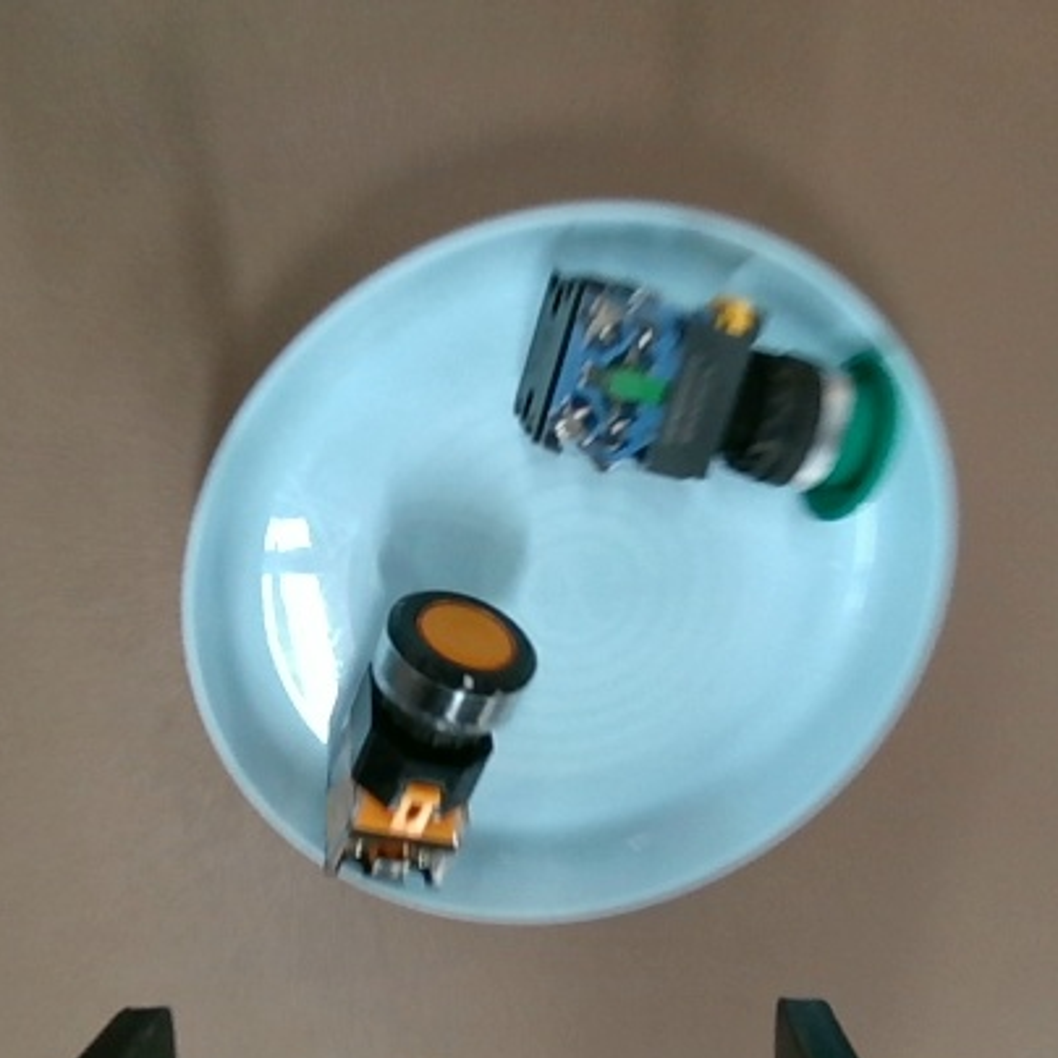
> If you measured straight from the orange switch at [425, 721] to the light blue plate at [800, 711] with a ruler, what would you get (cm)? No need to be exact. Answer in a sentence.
The straight-line distance between the orange switch at [425, 721] and the light blue plate at [800, 711] is 12 centimetres.
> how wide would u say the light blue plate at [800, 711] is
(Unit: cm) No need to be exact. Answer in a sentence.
The estimated width of the light blue plate at [800, 711] is 18 centimetres.
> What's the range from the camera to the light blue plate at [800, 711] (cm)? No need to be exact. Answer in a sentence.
The z-distance from the camera to the light blue plate at [800, 711] is 29 centimetres.
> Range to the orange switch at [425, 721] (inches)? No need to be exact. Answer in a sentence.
Seen from the camera, the orange switch at [425, 721] lies at a depth of 9 inches.
